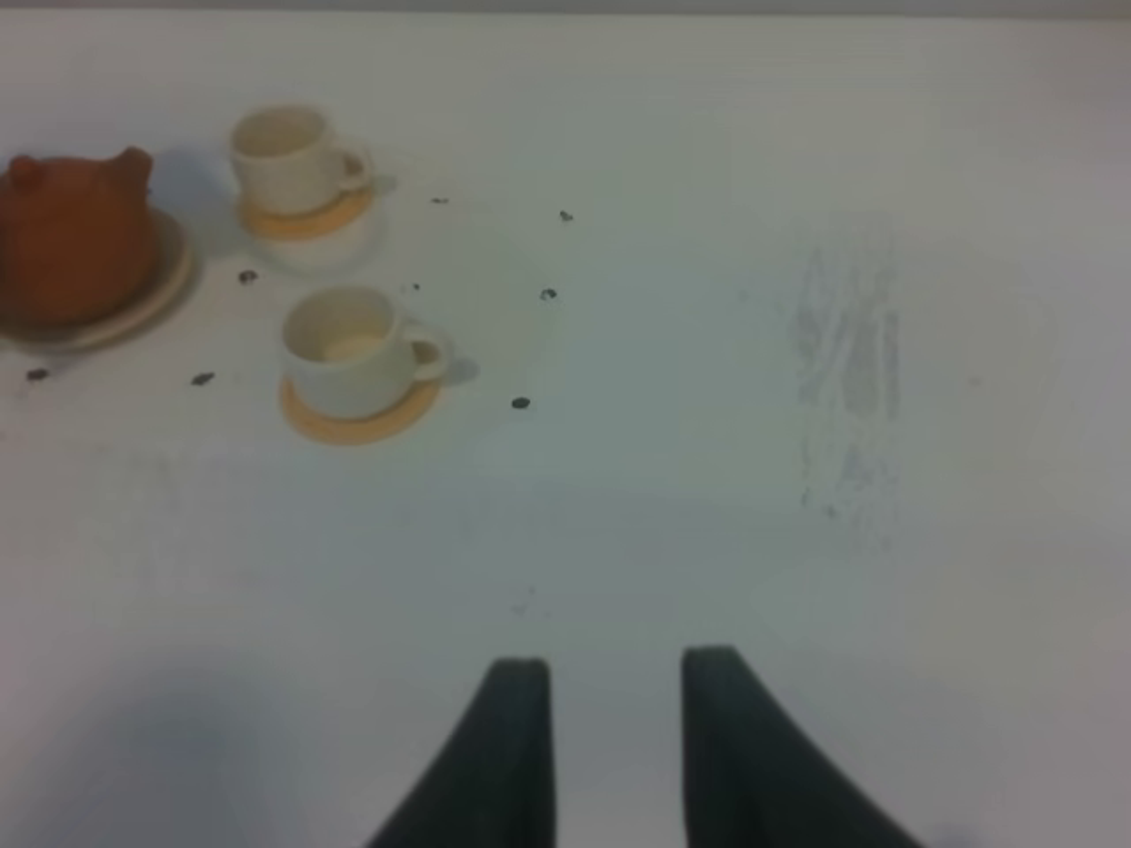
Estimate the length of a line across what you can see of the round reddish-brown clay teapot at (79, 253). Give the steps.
Actual size ~ 7.8 cm
Edges: (79, 159), (79, 324)
Size in pixels = 324 - 159 = 165 px
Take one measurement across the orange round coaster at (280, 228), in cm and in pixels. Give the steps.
Actual size ~ 6.6 cm
Edges: (241, 220), (364, 211)
Size in pixels = sqrt((364 - 241)**2 + (220 - 211)**2) = 123 px
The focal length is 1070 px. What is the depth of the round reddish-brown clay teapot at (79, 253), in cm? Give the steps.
Depth = focal length * actual size / size in pixels = 1070 * 7.8 / 165 = 50.6 cm
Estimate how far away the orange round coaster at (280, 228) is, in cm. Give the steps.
Depth = focal length * actual size / size in pixels = 1070 * 6.6 / 123 = 57.4 cm
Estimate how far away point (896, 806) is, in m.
0.349
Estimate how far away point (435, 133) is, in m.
0.630
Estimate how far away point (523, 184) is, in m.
0.590
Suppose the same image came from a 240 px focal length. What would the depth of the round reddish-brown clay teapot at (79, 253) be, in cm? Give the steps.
Depth = focal length * actual size / size in pixels = 240 * 7.8 / 165 = 11.3 cm
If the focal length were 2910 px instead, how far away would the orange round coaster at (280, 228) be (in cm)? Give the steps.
Depth = focal length * actual size / size in pixels = 2910 * 6.6 / 123 = 156.1 cm
